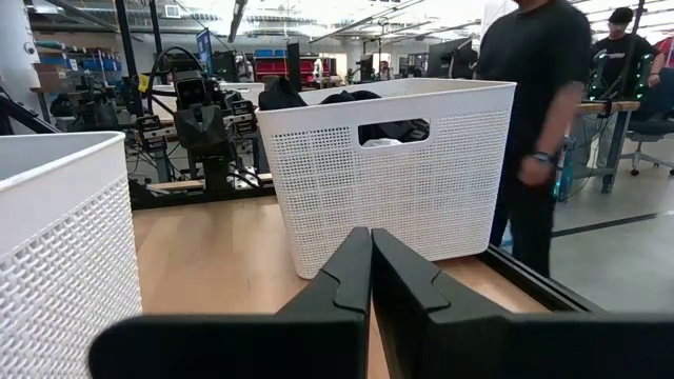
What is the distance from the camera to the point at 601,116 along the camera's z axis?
2.958 meters

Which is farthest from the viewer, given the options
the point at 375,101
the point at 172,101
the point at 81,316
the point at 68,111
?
the point at 68,111

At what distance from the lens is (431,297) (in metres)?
0.062

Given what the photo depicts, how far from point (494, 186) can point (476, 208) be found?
35 millimetres

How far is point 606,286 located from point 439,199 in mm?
2024

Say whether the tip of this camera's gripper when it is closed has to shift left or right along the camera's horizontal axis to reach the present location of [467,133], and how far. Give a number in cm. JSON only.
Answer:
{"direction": "right", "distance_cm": 13.8}

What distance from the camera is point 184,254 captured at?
517 mm

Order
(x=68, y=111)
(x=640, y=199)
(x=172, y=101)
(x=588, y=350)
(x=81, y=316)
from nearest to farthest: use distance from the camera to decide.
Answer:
1. (x=588, y=350)
2. (x=81, y=316)
3. (x=172, y=101)
4. (x=68, y=111)
5. (x=640, y=199)

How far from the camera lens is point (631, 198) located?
3.070 metres

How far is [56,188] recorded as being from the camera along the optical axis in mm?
153

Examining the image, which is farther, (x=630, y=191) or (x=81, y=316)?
(x=630, y=191)

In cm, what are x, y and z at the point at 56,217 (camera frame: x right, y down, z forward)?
(-12.8, 1.3, 15.3)

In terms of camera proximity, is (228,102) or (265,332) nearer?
(265,332)

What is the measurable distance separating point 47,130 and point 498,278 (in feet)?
2.697

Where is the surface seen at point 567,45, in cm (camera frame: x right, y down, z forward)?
(69.5, -42.9, 100.9)

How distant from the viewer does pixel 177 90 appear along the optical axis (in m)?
0.545

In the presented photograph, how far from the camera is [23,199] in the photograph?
0.439ft

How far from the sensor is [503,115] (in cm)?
37.9

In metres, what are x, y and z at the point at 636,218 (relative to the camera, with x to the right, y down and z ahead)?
(2.375, 0.237, 2.650)

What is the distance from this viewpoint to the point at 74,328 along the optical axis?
16.8cm

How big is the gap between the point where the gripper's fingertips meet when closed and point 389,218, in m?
0.311

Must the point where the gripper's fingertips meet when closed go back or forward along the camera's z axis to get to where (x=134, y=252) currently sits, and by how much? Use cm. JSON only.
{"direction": "forward", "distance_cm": 13.5}

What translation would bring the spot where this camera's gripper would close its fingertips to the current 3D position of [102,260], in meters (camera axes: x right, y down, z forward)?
(-0.147, 0.024, 0.087)

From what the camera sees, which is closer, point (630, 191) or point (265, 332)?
point (265, 332)

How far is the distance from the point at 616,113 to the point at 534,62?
9.218 ft

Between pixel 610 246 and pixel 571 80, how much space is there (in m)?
1.825

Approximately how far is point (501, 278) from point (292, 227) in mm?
273
